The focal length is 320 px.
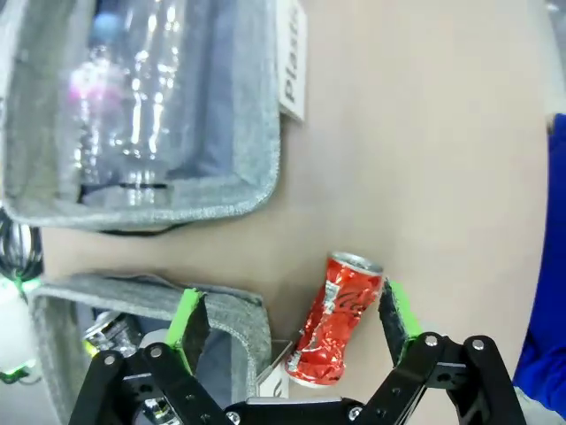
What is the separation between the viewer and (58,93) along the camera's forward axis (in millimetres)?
250

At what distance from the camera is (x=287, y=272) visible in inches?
11.92

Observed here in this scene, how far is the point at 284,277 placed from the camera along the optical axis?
30.3cm

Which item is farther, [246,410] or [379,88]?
[379,88]

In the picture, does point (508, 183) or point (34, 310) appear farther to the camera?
point (508, 183)

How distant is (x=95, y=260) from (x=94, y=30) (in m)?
0.256

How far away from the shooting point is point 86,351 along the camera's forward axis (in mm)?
309

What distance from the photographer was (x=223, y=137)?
286mm

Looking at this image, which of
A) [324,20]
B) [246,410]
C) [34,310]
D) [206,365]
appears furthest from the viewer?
[206,365]

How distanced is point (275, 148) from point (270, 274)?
138 mm

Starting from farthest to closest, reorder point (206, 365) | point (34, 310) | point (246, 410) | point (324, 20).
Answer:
point (206, 365), point (324, 20), point (34, 310), point (246, 410)

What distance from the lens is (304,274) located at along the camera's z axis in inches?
11.93

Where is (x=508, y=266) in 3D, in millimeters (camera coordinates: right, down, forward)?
(256, 54, 300)

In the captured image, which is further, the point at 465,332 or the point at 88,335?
the point at 465,332

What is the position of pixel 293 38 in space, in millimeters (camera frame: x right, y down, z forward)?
(8, -151, 241)

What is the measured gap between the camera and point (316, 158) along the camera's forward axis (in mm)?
293

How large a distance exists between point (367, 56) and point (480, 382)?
0.963 ft

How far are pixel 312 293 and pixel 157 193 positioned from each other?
0.572ft

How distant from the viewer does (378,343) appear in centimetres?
30.9

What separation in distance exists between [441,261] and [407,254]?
41mm

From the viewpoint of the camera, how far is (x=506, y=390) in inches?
2.81

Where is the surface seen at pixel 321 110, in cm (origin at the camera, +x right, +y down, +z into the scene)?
(3.6, -10.1, 28.8)

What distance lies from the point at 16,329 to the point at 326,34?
2.096 feet
